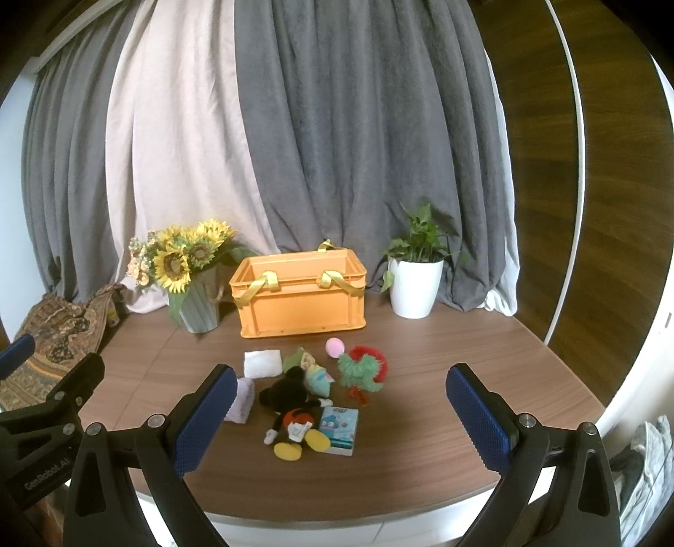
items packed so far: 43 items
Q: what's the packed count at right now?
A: 43 items
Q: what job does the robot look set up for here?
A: Probably packing items into a bin
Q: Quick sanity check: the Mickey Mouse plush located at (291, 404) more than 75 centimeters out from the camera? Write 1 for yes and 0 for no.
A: 0
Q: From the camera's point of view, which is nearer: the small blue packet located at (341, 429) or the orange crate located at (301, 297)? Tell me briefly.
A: The small blue packet, by the look of it.
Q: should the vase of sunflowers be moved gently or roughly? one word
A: Gently
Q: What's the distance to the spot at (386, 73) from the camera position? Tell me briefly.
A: Somewhere near 52.5 centimeters.
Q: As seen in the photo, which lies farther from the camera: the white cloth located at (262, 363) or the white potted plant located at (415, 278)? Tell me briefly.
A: The white potted plant is more distant.
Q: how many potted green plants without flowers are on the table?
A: There is one.
